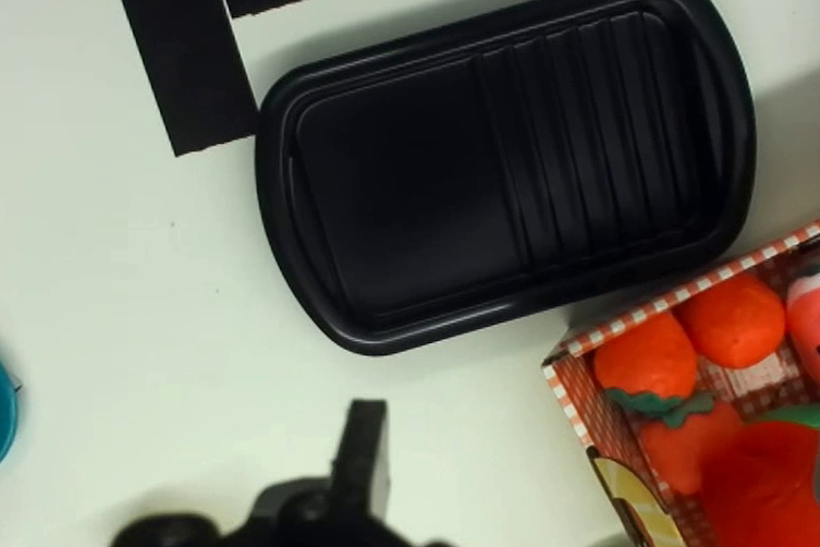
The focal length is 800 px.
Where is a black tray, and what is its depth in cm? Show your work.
Location: (508, 156)
Edge pixels: (267, 233), (749, 95)
Span in the image = √((749 - 267)² + (233 - 95)²) = 501 px
True span ≈ 26.0 cm
Distance = focal length · true span / span in the image = 800 · 26.0 / 501 = 41.5 cm
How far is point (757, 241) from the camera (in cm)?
46.1
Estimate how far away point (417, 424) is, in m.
0.474
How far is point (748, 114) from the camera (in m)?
0.417
